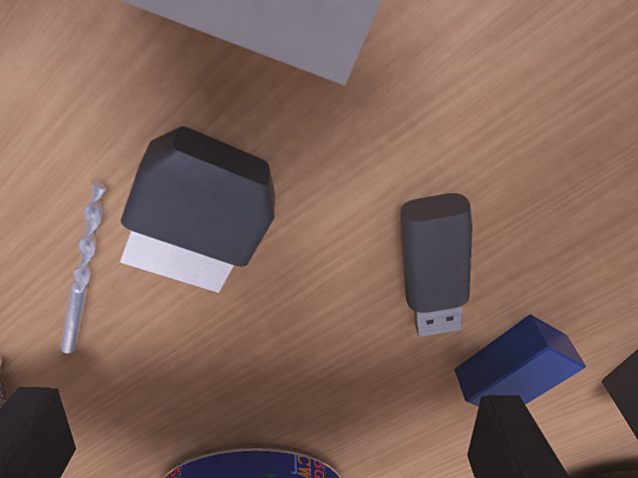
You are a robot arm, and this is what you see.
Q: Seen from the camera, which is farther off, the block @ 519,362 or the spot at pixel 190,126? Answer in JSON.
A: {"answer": "block @ 519,362"}
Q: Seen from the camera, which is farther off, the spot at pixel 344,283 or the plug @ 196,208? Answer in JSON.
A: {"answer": "spot at pixel 344,283"}
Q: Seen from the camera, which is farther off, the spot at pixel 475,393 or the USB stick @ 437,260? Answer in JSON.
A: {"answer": "spot at pixel 475,393"}
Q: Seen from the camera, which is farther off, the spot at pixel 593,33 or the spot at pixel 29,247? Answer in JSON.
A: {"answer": "spot at pixel 29,247"}
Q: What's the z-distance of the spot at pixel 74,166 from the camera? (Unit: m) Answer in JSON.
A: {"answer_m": 0.097}
